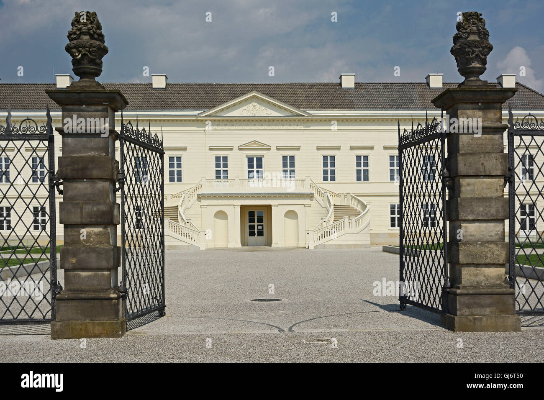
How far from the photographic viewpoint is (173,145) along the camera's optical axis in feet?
123

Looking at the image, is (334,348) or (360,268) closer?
(334,348)

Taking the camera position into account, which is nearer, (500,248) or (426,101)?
(500,248)

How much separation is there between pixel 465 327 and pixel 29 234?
35684 mm

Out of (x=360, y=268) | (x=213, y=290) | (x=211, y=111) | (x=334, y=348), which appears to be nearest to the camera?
(x=334, y=348)

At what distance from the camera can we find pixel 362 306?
10055 millimetres

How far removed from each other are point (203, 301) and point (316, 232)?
2055 cm

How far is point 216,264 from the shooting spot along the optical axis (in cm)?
2039

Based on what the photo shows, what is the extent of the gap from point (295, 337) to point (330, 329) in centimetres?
102

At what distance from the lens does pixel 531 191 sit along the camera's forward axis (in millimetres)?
37531

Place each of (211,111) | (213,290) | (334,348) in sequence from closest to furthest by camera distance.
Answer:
(334,348)
(213,290)
(211,111)

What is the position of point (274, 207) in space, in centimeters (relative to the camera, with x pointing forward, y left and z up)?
(3369, -17, -46)

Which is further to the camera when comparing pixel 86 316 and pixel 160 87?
pixel 160 87

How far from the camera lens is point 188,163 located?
37.7 m

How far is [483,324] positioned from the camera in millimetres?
7230

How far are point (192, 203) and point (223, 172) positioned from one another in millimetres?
5095

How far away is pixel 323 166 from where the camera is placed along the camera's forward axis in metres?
38.3

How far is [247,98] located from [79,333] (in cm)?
3143

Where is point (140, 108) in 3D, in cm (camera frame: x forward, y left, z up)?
(3838, 940, 656)

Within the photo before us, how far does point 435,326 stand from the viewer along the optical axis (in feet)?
25.3

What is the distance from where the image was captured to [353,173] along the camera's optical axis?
38375mm

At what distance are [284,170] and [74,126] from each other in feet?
101

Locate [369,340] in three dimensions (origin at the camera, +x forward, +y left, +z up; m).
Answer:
(6.70, -1.22, -1.75)
